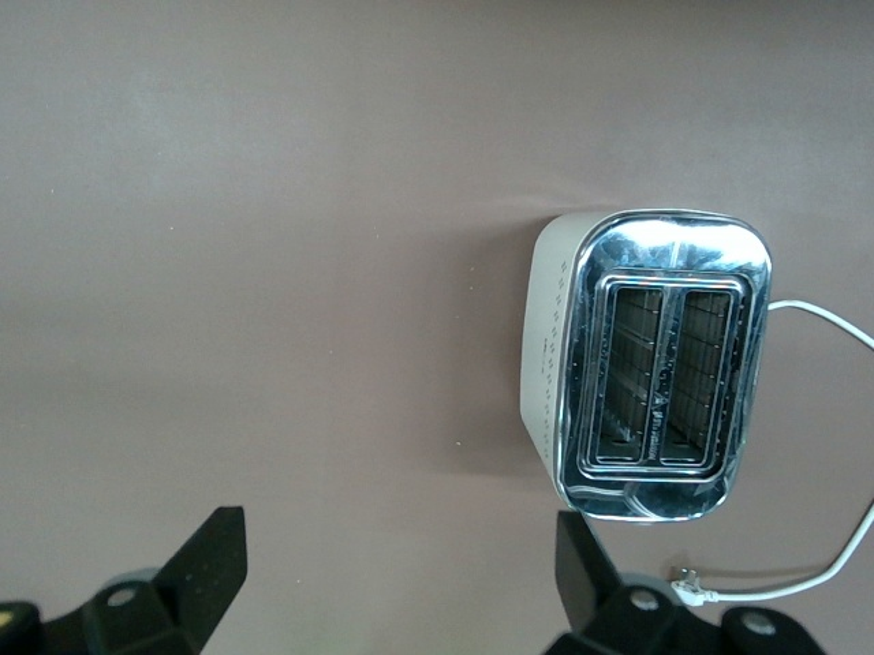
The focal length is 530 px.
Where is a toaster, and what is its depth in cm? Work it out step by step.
Location: (647, 303)
Edges: (623, 519), (657, 211)
Apparent span = sqrt((657 - 623)^2 + (519 - 211)^2) = 310 px
Actual span ≈ 24.2 cm
Depth = focal length * actual span / apparent span = 530 * 24.2 / 310 = 41.4 cm
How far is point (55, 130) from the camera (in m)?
0.52
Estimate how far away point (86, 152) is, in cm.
52.5
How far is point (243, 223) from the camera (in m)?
0.54
